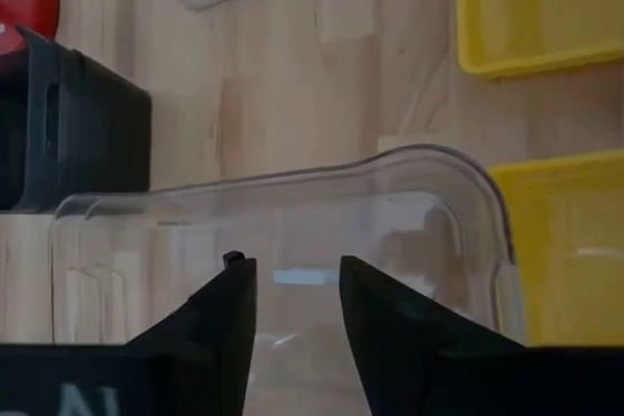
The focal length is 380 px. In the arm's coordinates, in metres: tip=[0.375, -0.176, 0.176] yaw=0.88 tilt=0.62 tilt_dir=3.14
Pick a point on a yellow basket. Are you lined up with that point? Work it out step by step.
Yellow basket: pixel (569, 194)
Where the gripper would land if lowered straight down: (389, 264)
Error right in the picture ≈ 0.114 m
Error up in the picture ≈ 0.045 m
Picture right, in the arm's axes = (cos(yaw), sin(yaw)) = (cos(0.88), sin(0.88)) = (0.637, 0.771)
Picture up, in the arm's axes = (-sin(yaw), cos(yaw)) = (-0.771, 0.637)
Move = error right · picture right + error up · picture up = 0.114 · (0.637, 0.771) + 0.045 · (-0.771, 0.637) = (0.038, 0.117) m
New position = tip + move = (0.375, -0.176) + (0.038, 0.117) = (0.413, -0.059) m
Distance to move = √(0.038² + 0.117²) = 0.123 m
Lined up (within 0.02 m)? 0.123 ≥ 0.02, so no
